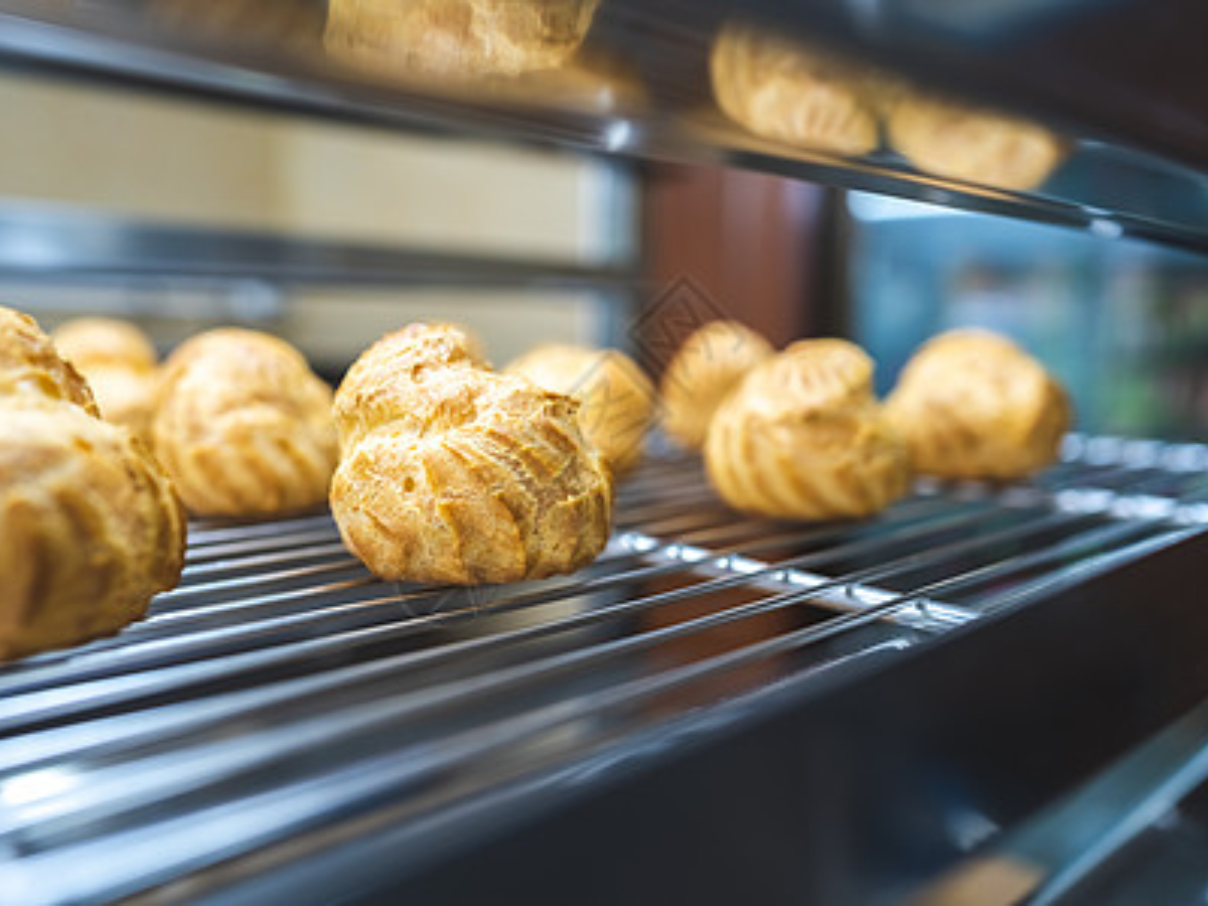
Operator: What depth does the camera see the baked bun located at (463,466) at?
Robot: approximately 34.1cm
Operator: what is distance of the point at (481,424) to the camera
Robot: approximately 34.7cm
Operator: Distance of the point at (765,738) from the lens?
Robot: approximately 24.3cm
Operator: What's the distance from my viewpoint to the point at (1179,581)?
Robot: approximately 33.6cm
Operator: Distance from the point at (481,424) to the baked bun located at (463,466)?
Robot: approximately 1.2cm
Operator: How far off is the point at (303,490) from whoever took this picture?
Robot: approximately 44.1cm
Operator: How far do you reckon the point at (1179,581) is from the point at (765,738)?
Robot: approximately 14.5cm
